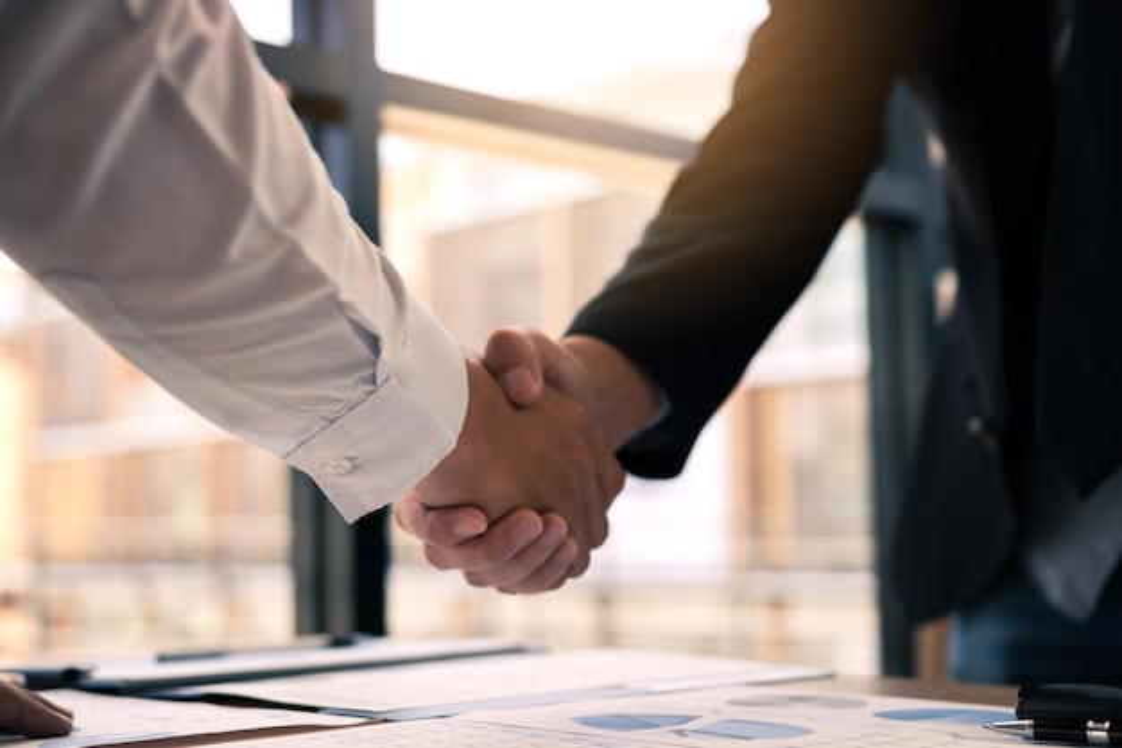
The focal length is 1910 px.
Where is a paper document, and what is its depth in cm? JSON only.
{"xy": [504, 682], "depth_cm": 92.6}
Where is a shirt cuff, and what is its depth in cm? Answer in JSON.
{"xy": [393, 424], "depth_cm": 83.2}
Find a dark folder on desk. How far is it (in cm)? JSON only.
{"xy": [260, 662], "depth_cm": 101.0}
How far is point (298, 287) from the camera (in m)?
0.753
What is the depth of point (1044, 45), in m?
1.146
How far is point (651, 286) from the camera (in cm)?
107.8
